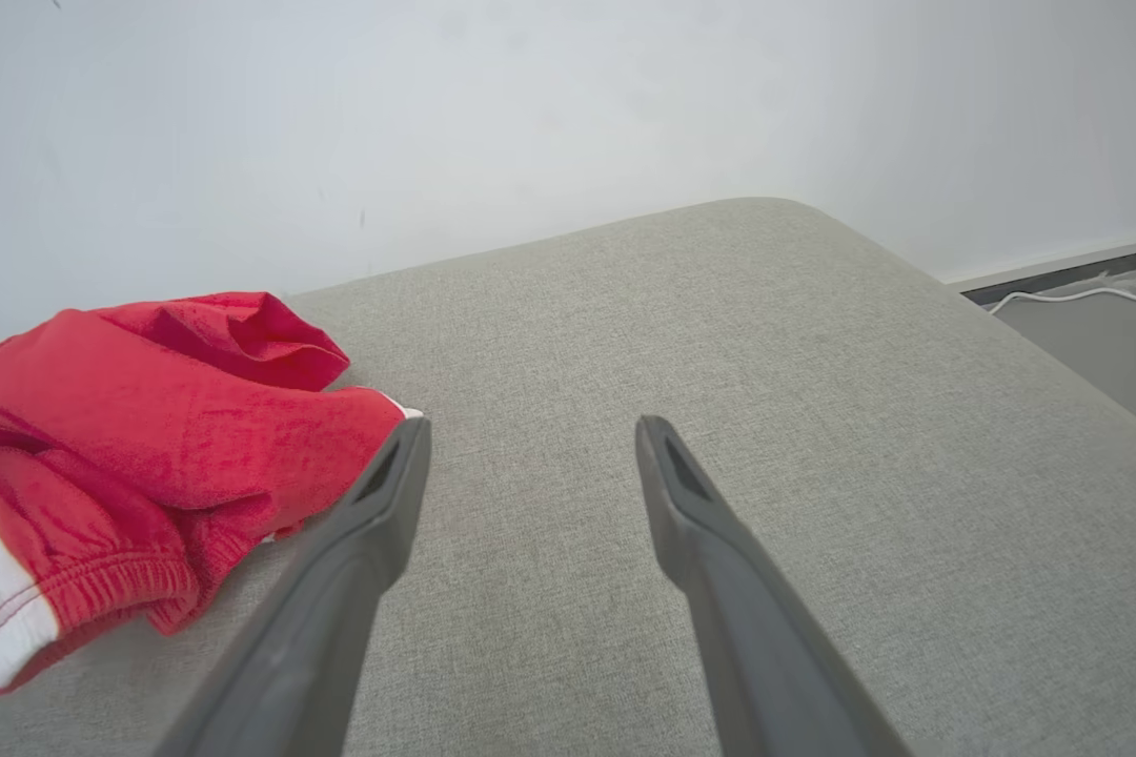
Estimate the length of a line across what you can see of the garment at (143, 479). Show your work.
True span: about 12.7 cm
Edge pixels: (85, 312), (192, 620)
Apparent span = sqrt((192 - 85)^2 + (620 - 312)^2) = 326 px
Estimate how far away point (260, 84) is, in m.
0.47
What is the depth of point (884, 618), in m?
0.19
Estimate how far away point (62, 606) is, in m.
0.15
